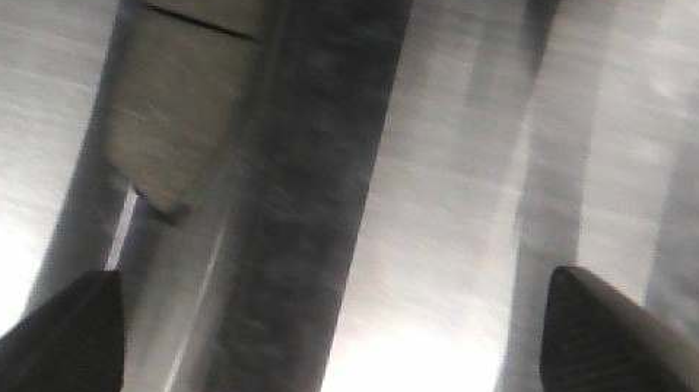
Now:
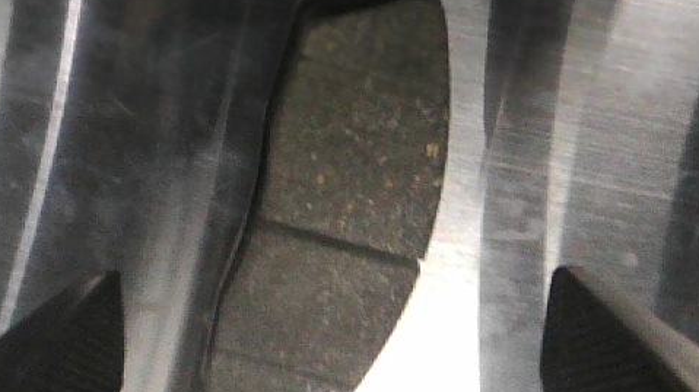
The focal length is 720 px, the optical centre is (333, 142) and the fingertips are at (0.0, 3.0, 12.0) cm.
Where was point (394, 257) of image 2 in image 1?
[240, 35]
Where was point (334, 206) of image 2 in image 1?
out of view
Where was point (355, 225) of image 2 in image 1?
[207, 7]
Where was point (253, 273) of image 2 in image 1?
[138, 48]
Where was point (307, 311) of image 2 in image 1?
[179, 81]
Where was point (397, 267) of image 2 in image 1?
[244, 43]
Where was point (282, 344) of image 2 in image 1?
[165, 109]
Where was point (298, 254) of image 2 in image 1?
[168, 31]
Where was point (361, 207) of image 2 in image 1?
out of view
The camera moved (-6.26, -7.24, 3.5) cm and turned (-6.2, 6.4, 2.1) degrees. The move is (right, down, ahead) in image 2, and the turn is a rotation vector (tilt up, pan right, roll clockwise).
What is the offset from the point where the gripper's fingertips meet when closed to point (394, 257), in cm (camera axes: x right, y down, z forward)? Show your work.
In image 1: (240, 35)
Lens distortion: small
Corrected for the turn = (240, 35) rotated by (6.2, -6.4, -2.1) degrees = (148, -44)
Shift in y = -44 − 257 = -301 px
Pixels from centre = -44 − 142 = -186 px
Depth = (focal length × move down − pixels from centre × move ahead) ÷ shift = (720 × (-7.24) − (-186) × 3.5) ÷ (-301) = (-5212.8 − (-651)) ÷ (-301) = -4561.8 ÷ (-301) = 15.2 cm
Right of the camera = (x − centre x) × depth ÷ focal length = (394 − 333) × 15.2 ÷ 720 = 1.3 cm
Down from the camera = (y − centre y) × depth ÷ focal length = (257 − 142) × 15.2 ÷ 720 = 2.4 cm
From the fingertips = (right, down, depth) − fingertips = (1.3, 2.4, 15.2) − (0.0, 3.0, 12.0) = (1.3, -0.6, 3.2) cm
Between the fingers? no
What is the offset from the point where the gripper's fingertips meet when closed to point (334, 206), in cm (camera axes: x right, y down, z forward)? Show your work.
In image 1: out of view, so can't triangulate
Depth ≈ 14.6 cm
Right of the camera = (x − centre x) × depth ÷ focal length = (334 − 333) × 14.6 ÷ 720 = 0.0 cm
Down from the camera = (y − centre y) × depth ÷ focal length = (206 − 142) × 14.6 ÷ 720 = 1.3 cm
From the fingertips = (right, down, depth) − fingertips = (0.0, 1.3, 14.6) − (0.0, 3.0, 12.0) = (0.0, -1.7, 2.6) cm
Between the fingers? no
